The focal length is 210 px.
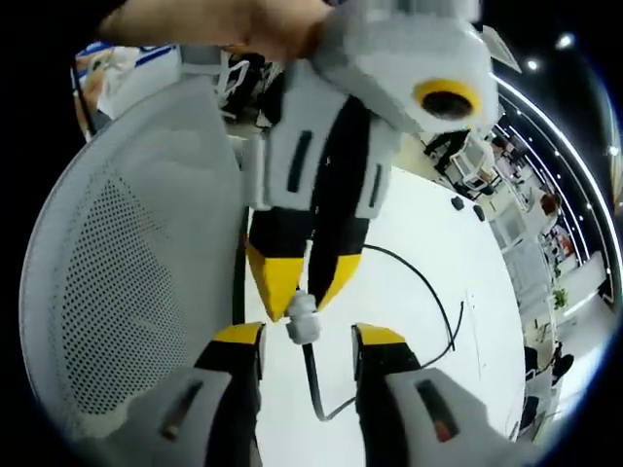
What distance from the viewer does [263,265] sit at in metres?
0.084

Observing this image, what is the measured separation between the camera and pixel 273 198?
0.244 ft

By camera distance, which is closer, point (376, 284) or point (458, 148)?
point (376, 284)

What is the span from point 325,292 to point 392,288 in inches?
11.36

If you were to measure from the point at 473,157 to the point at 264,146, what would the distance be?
2.773 meters

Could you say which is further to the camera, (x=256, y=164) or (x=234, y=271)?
(x=234, y=271)

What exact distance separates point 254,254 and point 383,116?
0.313 ft

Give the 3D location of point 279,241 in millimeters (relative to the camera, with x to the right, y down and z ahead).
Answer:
(-13, 2, 82)

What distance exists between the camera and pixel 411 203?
543 mm

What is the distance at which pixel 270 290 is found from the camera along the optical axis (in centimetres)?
8.8

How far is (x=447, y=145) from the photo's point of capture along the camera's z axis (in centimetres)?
276.2

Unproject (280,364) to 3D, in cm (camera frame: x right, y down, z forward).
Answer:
(-4.0, 17.1, 23.3)

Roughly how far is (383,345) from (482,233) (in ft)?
3.075

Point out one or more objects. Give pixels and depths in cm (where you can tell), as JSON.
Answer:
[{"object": "gland", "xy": [302, 318], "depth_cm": 10.5}, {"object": "white perforated mesh panel", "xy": [127, 271]}]

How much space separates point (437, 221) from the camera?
21.72 inches

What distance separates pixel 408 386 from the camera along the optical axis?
1.86 inches

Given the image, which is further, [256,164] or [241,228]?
[241,228]

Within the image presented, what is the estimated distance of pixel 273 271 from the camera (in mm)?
85
